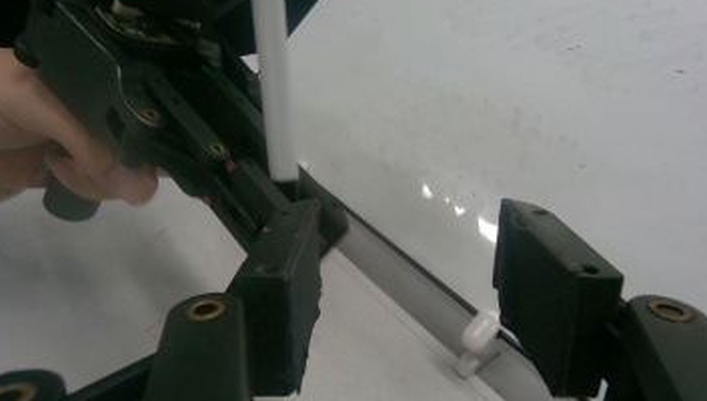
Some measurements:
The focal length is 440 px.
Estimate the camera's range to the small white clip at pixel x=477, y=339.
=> 0.208m
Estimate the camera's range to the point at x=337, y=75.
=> 0.342m
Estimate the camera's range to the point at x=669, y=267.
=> 0.187m
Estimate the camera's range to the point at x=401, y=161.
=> 0.281m
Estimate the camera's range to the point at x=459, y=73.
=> 0.286m
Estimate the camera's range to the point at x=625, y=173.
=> 0.212m
